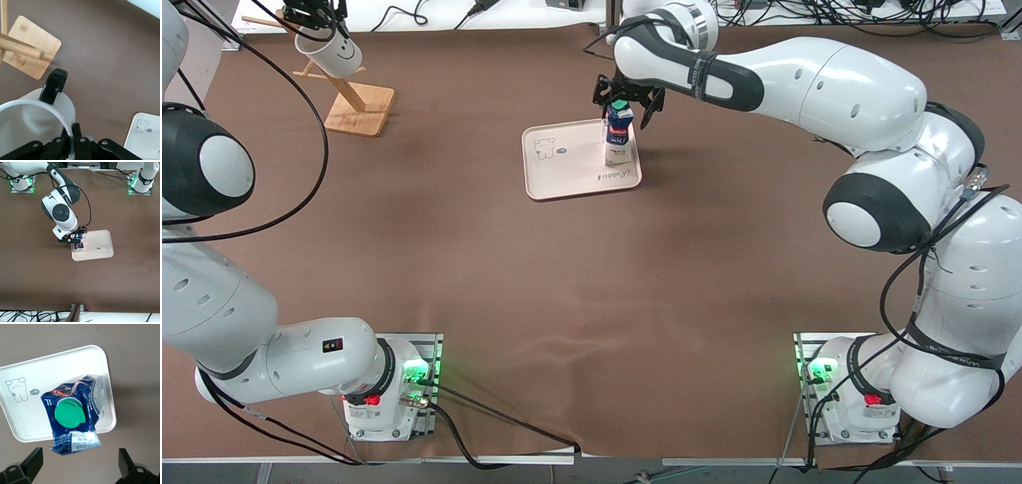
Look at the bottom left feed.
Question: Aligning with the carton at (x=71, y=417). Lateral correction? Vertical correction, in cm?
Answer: 1.1 centimeters left / 4.6 centimeters up

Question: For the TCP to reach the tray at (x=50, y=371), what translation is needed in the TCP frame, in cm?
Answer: 8.8 centimeters left / 12.4 centimeters up / 17.4 centimeters forward

